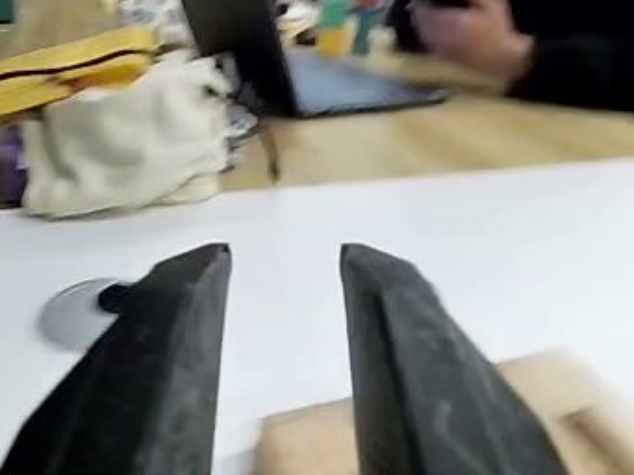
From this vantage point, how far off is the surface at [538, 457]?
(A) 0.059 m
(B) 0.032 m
(A)
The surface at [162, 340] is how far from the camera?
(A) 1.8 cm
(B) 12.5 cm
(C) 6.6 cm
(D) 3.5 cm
(C)
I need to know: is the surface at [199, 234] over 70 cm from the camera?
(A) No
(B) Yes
(A)
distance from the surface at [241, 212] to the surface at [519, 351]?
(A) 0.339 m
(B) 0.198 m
(B)
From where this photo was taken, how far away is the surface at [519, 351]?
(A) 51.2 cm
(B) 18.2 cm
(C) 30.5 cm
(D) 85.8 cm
(C)
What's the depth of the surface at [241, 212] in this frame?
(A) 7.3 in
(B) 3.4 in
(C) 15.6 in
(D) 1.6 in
(C)
